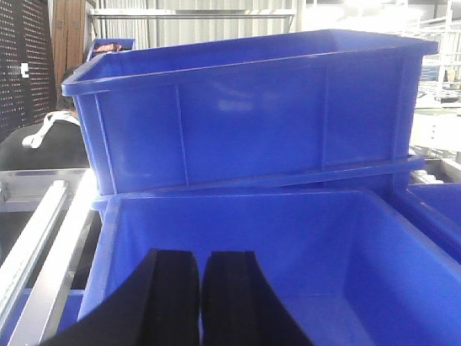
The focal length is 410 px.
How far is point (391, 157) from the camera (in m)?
0.580
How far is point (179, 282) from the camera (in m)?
0.102
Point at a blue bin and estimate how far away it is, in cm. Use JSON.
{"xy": [204, 113], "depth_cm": 52.5}
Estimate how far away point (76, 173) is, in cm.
99.2
